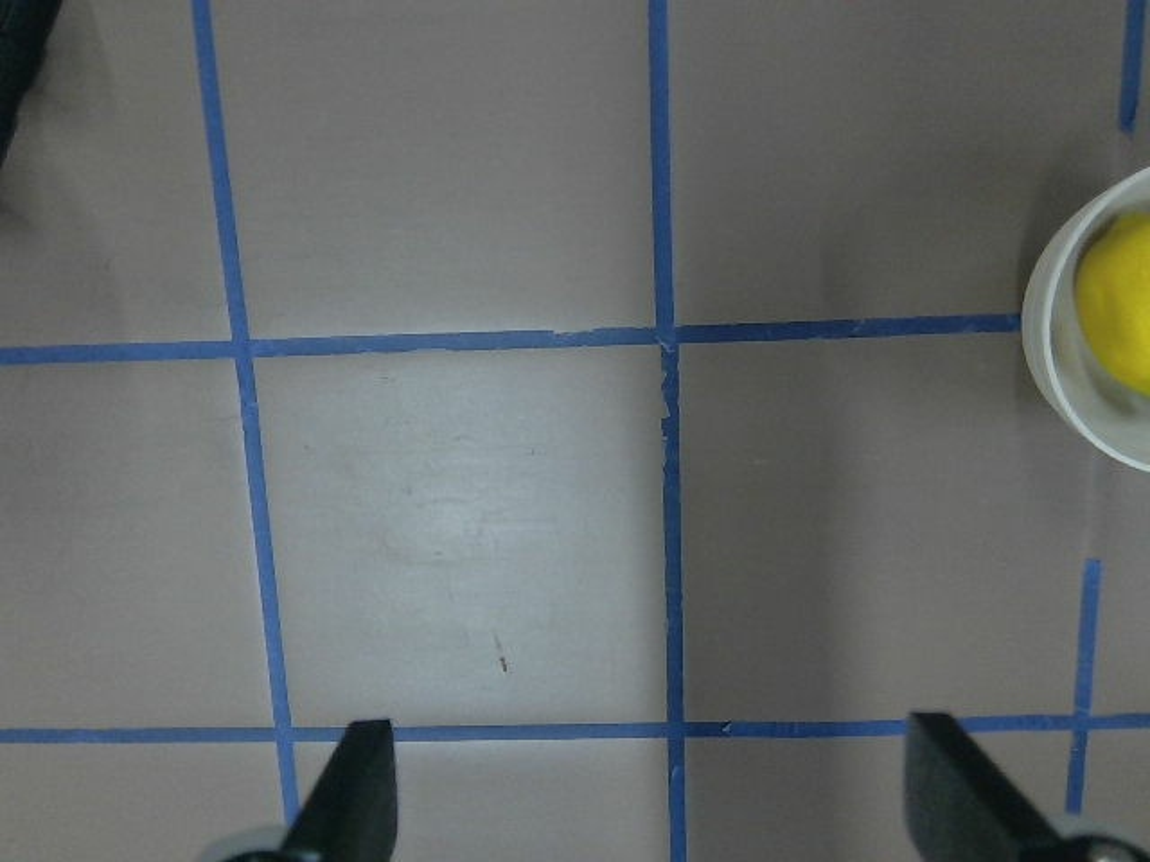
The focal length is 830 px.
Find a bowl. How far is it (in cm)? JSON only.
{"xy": [1096, 404], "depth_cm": 45.8}
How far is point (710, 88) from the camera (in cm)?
43.9
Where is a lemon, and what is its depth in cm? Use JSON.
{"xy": [1111, 291], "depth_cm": 40.7}
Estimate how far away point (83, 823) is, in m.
0.53
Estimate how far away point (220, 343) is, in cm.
47.3
